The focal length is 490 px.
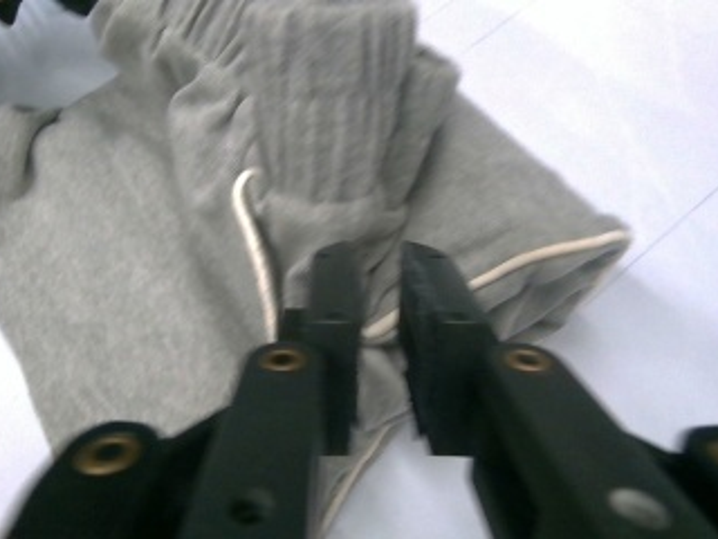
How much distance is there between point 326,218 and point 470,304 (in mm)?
53

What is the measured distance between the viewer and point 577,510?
5.0cm

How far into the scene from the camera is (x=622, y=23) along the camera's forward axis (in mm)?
224

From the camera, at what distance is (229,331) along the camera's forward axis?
17.0 centimetres

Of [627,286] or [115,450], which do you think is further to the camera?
[627,286]

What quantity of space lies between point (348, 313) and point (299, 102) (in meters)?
0.063

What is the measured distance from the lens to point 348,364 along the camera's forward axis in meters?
0.079

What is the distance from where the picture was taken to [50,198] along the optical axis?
0.206m

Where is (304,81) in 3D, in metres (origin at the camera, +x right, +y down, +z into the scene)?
(-0.014, -0.046, 0.119)

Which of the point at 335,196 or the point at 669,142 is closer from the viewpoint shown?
the point at 335,196

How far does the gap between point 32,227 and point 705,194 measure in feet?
0.884

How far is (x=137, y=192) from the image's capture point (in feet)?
0.670

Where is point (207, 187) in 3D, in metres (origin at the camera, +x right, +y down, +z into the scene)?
(-0.050, -0.027, 0.159)

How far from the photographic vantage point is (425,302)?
8.6 centimetres

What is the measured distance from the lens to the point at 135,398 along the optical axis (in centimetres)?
16.7

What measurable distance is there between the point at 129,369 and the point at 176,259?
0.045 meters

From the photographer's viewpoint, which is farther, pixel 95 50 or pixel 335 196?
pixel 95 50

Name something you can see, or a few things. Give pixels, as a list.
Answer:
- drawstring (256, 252)
